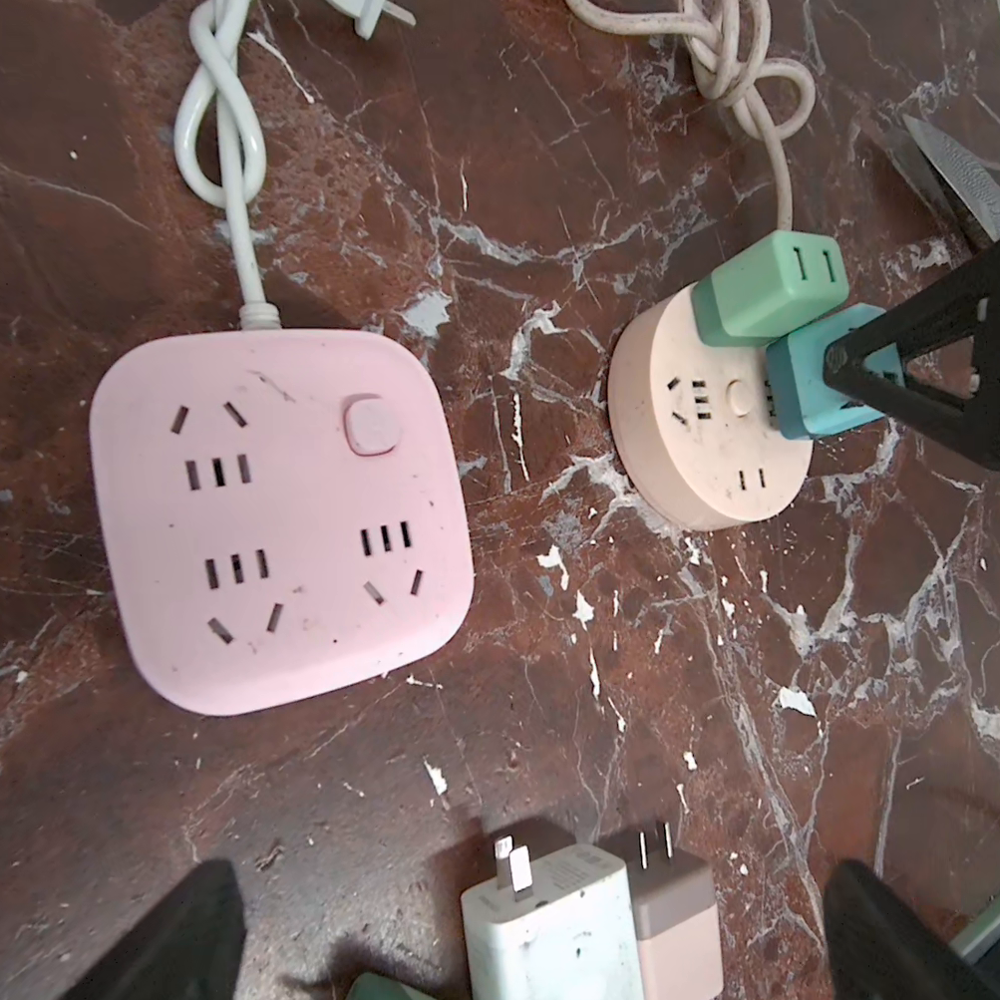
Q: I want a half-size crop that excludes the plug @ <814, 412>. Which half do I discard, left or right?
A: right
Q: If something struck the green adapter @ <780, 283> on its right as seen in the photo, would the green adapter @ <780, 283> move toward the edge or the middle of the frame?
A: the middle
